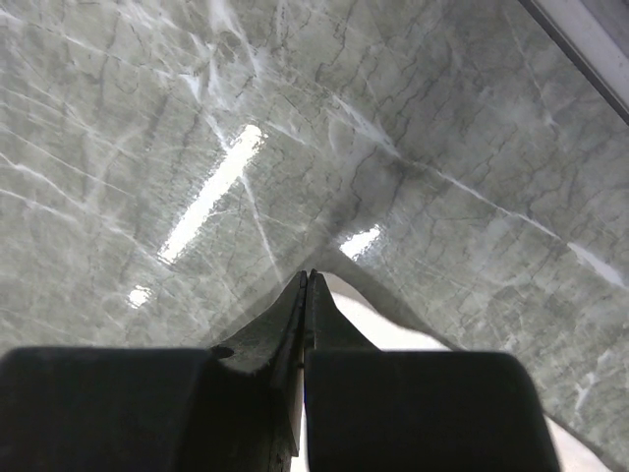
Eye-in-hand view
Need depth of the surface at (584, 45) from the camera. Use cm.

12.3 cm

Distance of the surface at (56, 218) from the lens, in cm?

16.9 cm

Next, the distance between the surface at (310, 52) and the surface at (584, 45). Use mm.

89 mm

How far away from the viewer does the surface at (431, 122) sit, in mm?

136 mm

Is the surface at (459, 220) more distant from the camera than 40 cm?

no

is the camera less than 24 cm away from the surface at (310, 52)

yes

